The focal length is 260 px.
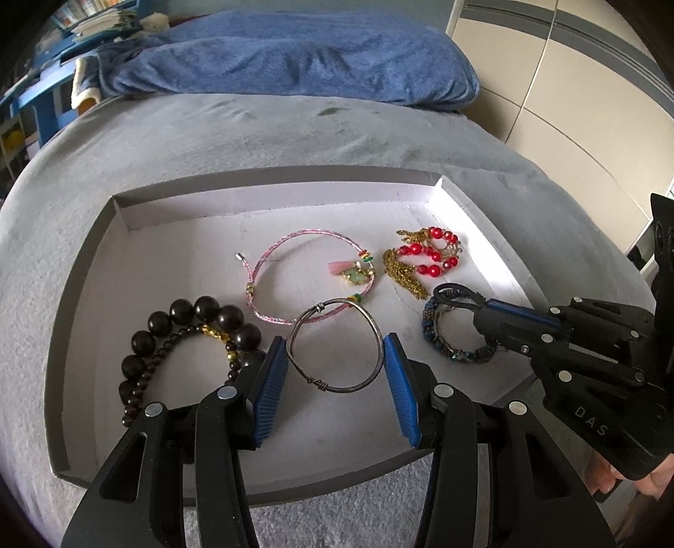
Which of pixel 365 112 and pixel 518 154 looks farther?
pixel 518 154

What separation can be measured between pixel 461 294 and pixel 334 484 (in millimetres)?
146

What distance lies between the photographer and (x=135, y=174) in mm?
213

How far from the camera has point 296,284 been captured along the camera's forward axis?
0.511 ft

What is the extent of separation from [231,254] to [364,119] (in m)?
0.416

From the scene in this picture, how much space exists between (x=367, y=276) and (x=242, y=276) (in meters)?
0.079

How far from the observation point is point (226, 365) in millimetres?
115

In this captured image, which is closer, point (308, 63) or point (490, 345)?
point (490, 345)

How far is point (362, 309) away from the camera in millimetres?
145

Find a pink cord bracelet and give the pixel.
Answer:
(294,269)

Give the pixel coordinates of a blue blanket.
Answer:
(294, 55)

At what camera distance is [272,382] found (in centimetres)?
9.0

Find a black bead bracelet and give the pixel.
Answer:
(185, 329)

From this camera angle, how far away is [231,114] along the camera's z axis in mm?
354

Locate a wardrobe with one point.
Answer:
(590, 105)

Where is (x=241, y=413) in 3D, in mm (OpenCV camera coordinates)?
(-30, 43, 71)

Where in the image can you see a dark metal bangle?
(337,314)

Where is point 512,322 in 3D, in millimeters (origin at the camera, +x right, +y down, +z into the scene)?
(94, 24, 115)

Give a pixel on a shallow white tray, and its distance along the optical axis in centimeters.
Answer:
[269,197], 18.7 centimeters

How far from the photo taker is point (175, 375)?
105 mm

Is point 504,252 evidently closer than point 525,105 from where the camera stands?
Yes

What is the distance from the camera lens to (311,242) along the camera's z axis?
0.589 ft

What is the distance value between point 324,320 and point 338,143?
0.895 ft
